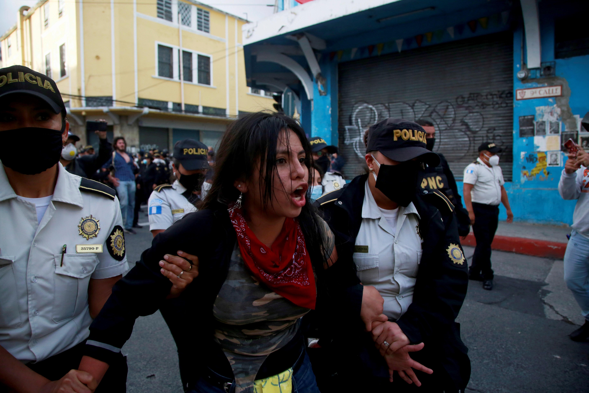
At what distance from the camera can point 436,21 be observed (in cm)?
832

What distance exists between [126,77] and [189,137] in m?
5.84

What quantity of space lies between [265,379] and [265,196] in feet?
2.31

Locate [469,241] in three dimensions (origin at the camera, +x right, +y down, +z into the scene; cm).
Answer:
(322, 83, 693)

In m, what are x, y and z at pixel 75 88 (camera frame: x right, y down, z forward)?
(-11.06, -5.44, 19.05)

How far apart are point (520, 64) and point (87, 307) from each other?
849cm

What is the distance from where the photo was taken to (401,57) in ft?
30.5

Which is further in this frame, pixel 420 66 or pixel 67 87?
pixel 67 87

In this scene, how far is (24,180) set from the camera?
5.06 ft

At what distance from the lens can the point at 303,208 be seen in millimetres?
1654

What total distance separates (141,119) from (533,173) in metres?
18.8

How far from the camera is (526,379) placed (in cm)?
285

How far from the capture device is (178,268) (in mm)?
1333

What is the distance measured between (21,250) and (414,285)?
1697 millimetres

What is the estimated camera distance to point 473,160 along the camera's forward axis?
27.4 feet

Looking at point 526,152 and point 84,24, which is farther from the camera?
point 84,24

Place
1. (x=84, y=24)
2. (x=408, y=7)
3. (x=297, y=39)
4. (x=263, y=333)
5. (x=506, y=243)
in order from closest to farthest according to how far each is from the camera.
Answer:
(x=263, y=333) → (x=506, y=243) → (x=408, y=7) → (x=297, y=39) → (x=84, y=24)

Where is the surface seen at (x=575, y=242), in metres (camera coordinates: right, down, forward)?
(2.45, 0.40, 3.29)

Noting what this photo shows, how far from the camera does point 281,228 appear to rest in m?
1.58

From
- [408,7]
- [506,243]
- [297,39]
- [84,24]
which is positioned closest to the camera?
[506,243]

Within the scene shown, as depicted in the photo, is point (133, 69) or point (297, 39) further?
point (133, 69)

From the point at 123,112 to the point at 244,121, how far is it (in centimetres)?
2048

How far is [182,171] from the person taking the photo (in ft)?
10.6
